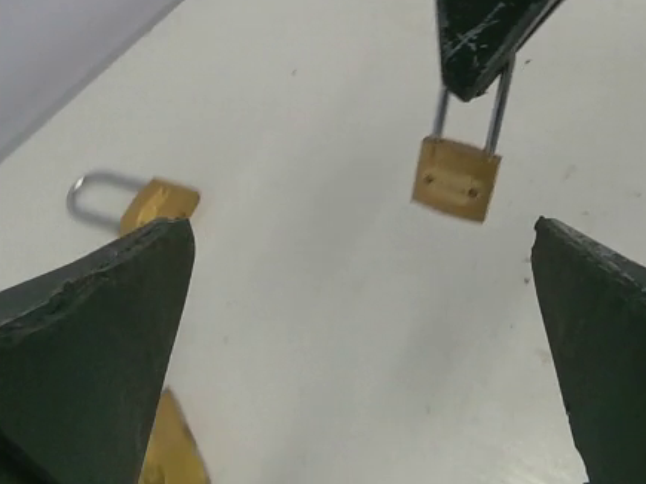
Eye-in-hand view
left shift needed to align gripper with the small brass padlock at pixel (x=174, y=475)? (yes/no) yes
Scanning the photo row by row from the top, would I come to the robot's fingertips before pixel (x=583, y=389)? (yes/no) yes
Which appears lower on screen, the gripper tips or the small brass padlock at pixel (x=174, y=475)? the small brass padlock at pixel (x=174, y=475)
